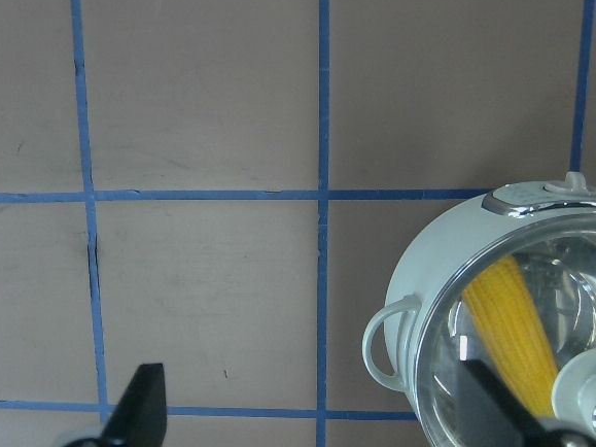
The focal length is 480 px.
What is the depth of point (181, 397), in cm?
51.6
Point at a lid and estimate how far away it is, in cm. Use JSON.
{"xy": [515, 312], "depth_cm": 38.1}
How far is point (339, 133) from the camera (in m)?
0.462
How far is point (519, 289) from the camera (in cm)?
38.1
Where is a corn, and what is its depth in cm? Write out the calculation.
Pixel: (498, 298)
Endpoints: (489, 354), (544, 330)
Span in pixels = √((544 − 489)² + (354 − 330)²) = 60 px
True span ≈ 4.8 cm
Distance from the camera = focal length × true span / span in pixels = 480 × 4.8 / 60 = 38.4 cm
